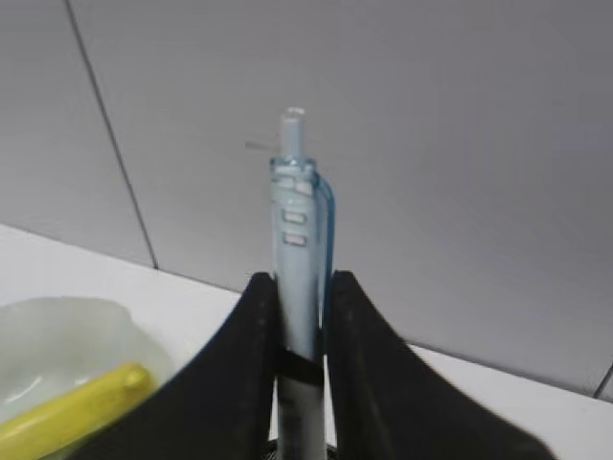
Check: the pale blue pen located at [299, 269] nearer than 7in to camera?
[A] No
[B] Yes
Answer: B
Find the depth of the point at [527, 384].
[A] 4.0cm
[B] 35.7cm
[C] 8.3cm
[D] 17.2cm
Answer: B
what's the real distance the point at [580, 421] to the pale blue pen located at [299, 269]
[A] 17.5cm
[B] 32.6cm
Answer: B
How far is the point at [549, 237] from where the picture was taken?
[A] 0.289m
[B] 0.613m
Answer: A
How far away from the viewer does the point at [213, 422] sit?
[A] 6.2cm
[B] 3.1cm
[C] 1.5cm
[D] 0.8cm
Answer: A
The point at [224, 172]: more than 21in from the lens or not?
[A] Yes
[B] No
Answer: B
